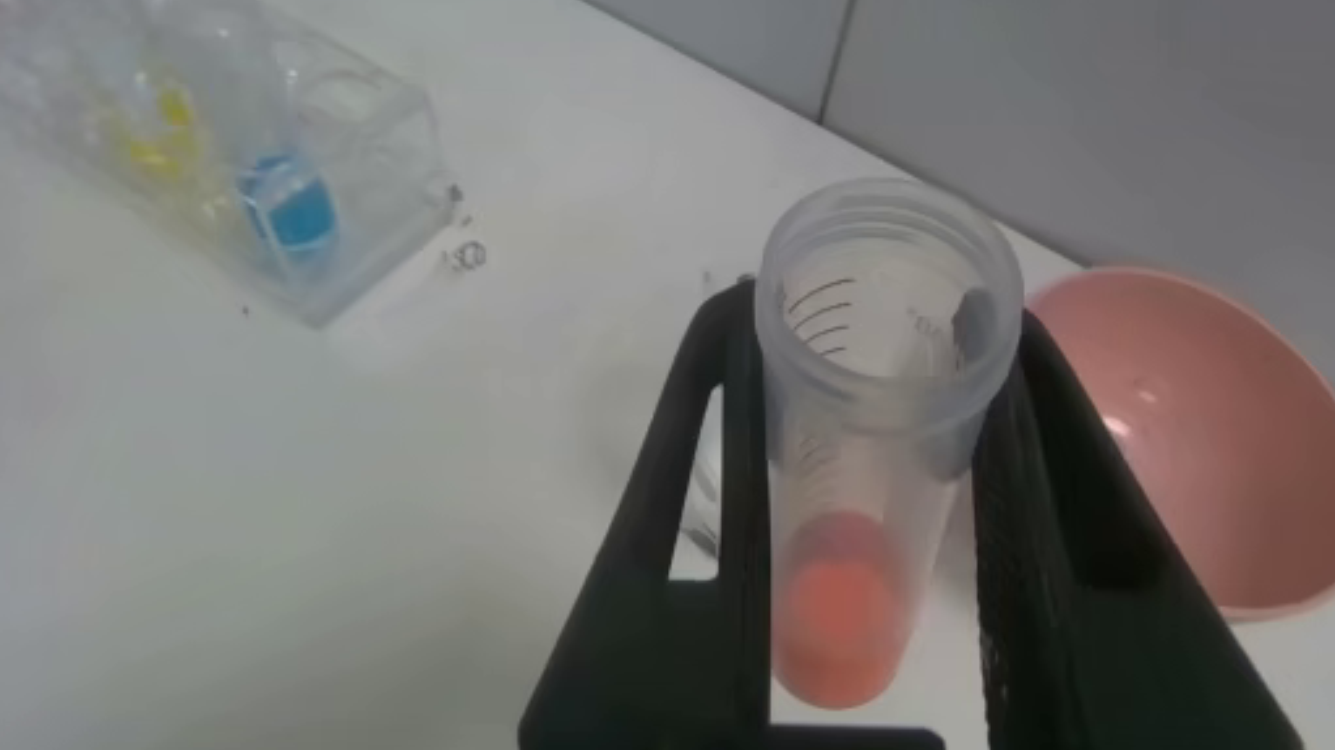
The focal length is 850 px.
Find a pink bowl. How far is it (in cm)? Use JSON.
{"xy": [1221, 408], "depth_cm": 37.1}
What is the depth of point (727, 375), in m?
0.110
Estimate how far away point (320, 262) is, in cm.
35.1
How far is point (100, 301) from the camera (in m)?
0.343
